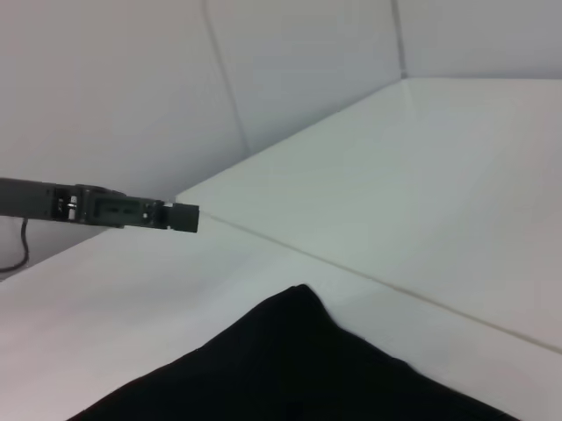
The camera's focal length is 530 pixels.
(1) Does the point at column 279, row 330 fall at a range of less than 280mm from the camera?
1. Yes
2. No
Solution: 2. No
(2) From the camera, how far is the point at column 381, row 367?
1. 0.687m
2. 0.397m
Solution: 2. 0.397m
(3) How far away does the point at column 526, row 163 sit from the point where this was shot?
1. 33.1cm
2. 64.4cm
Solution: 2. 64.4cm
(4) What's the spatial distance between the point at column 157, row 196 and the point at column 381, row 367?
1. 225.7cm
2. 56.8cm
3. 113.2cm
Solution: 2. 56.8cm
